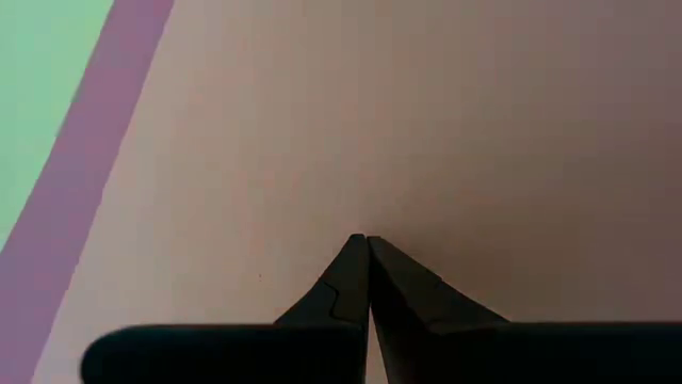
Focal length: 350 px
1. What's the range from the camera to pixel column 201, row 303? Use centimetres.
Around 12.0 centimetres.
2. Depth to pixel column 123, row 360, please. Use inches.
Around 1.4 inches.
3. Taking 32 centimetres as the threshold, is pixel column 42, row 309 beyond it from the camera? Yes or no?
No.
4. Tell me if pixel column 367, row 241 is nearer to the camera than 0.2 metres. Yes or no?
Yes.
